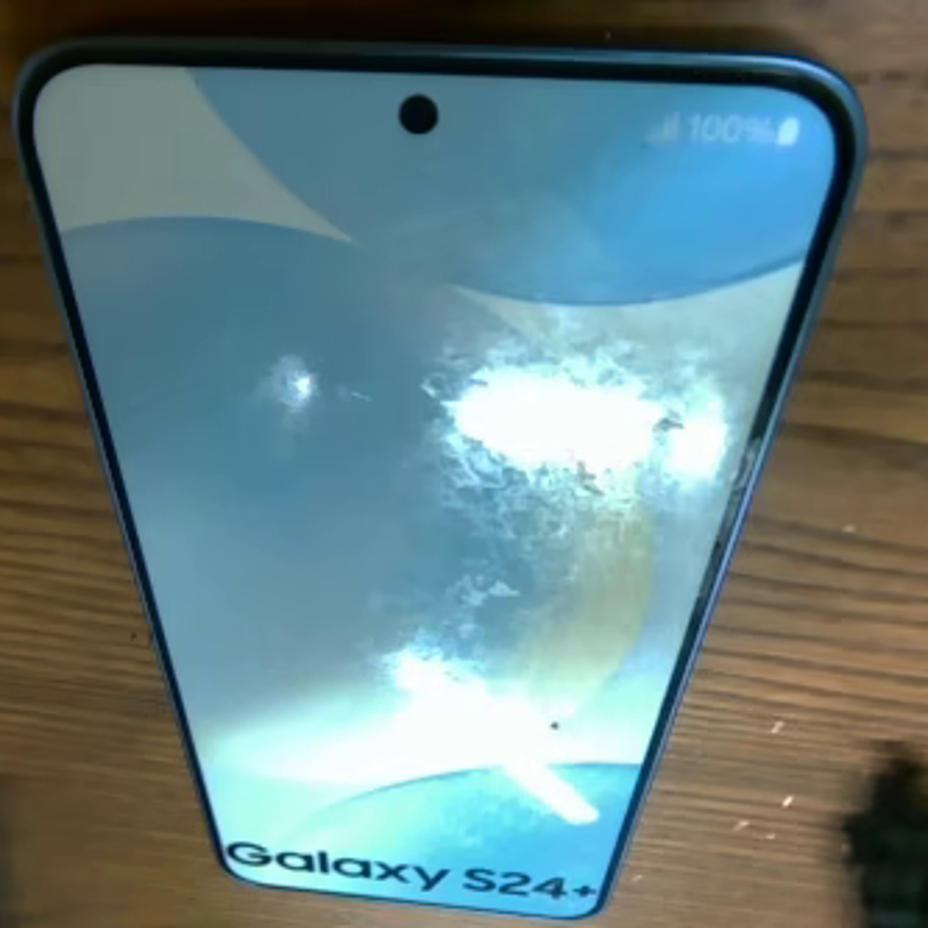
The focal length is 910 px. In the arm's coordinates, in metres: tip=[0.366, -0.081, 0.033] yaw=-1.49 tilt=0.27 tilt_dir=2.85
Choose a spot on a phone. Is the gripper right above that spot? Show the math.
Phone: pixel (441, 266)
Where the gripper would land: (415, 607)
Error right in the picture ~ 0.002 m
Error up in the picture ~ 0.048 m
Picture right, in the arm's axes = (cos(yaw), sin(yaw)) = (cos(-1.49), sin(-1.49)) = (0.081, -0.997)
Picture up, in the arm's axes = (-sin(yaw), cos(yaw)) = (0.997, 0.081)
Move = error right * picture right + error up * picture up = 0.002 * (0.081, -0.997) + 0.048 * (0.997, 0.081) = (0.048, 0.002) m
Target = tip + move = (0.366, -0.081) + (0.048, 0.002) = (0.414, -0.079) m
Length of the move = sqrt(0.048**2 + 0.002**2) = 0.048 m
Lined up (within 0.02 m)? 0.048 >= 0.02, so no
